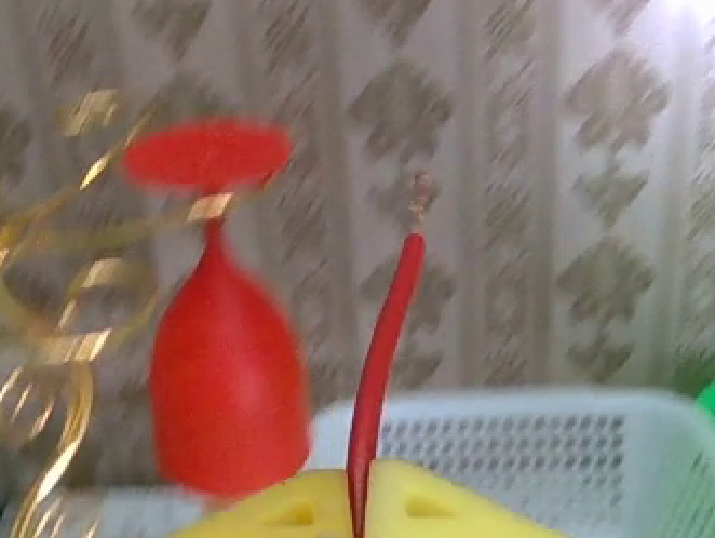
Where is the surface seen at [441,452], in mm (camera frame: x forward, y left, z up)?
(588, -57, -125)

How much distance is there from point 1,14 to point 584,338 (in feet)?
1.512

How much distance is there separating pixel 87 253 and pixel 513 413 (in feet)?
1.041

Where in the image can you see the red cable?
[389,327]

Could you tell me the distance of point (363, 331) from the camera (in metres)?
0.629

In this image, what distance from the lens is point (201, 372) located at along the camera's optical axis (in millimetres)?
392

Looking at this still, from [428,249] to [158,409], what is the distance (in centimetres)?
24.9

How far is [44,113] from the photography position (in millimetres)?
551

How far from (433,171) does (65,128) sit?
24.9cm

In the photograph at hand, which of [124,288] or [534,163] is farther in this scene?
[124,288]

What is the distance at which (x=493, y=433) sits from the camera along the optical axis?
581 mm

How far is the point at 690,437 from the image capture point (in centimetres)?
54.5

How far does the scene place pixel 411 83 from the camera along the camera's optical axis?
540 millimetres

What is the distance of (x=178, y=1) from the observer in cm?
51.7

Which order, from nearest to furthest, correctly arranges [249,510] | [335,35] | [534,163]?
[249,510] → [335,35] → [534,163]

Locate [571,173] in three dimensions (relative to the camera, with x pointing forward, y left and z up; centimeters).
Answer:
(56.9, -14.5, 6.5)

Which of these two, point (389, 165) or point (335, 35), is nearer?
point (335, 35)

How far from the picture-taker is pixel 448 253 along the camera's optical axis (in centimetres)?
59.8
